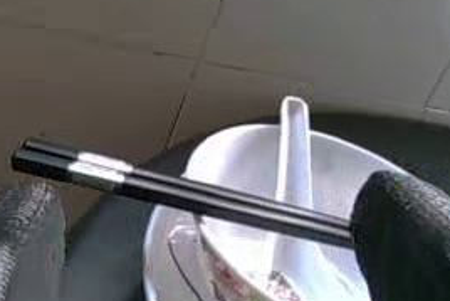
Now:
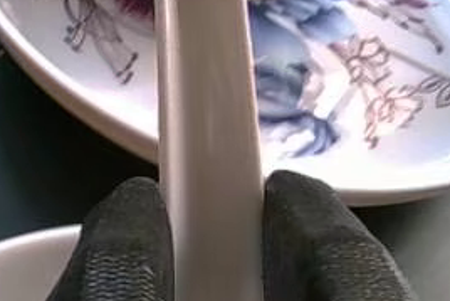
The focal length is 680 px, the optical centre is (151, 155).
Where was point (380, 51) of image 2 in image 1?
out of view
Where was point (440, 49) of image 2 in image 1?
out of view
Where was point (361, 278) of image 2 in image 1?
on the gripper
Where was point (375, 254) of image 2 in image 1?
on the gripper
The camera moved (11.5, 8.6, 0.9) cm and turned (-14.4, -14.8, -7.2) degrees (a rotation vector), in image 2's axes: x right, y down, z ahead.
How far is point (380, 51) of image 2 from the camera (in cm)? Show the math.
Same point in image 1: out of view, so can't triangulate
Depth ≈ 24.3 cm
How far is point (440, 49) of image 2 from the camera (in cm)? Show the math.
Same point in image 1: out of view, so can't triangulate
Depth ≈ 24.1 cm
